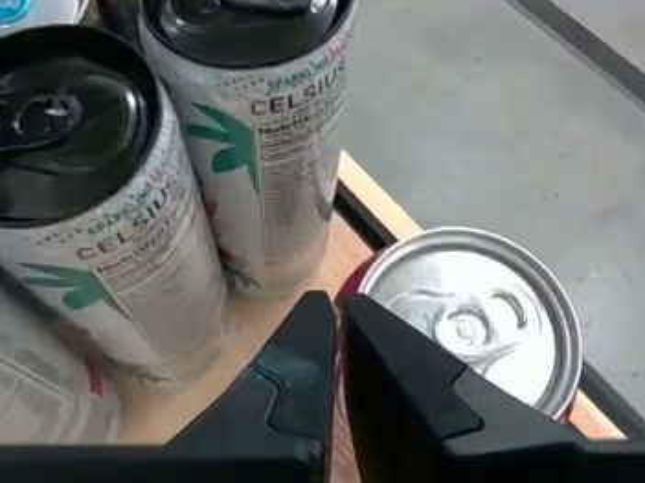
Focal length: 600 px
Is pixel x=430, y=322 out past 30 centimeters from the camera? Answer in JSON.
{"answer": false}
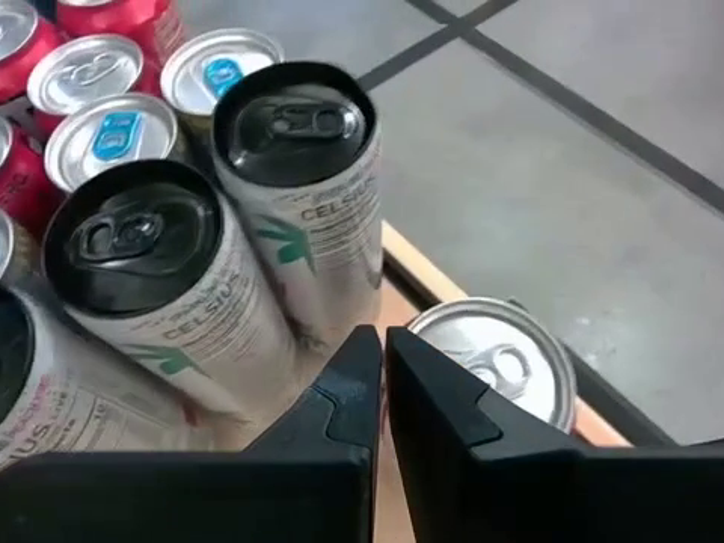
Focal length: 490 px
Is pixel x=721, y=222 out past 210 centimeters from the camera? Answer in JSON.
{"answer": false}
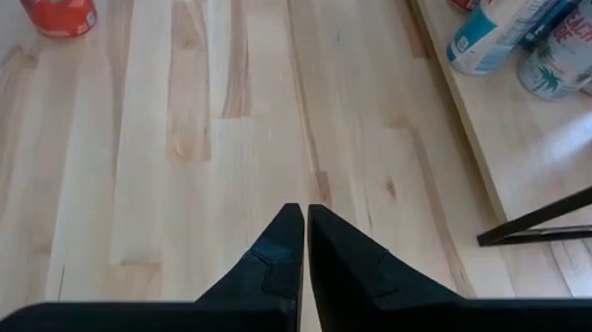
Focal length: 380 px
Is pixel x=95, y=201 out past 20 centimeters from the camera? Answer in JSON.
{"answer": true}
